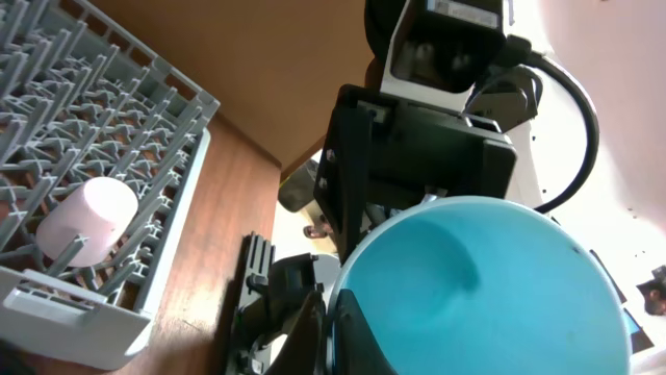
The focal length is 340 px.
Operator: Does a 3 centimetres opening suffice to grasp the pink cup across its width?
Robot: No.
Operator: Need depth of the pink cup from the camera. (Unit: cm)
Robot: 34.0
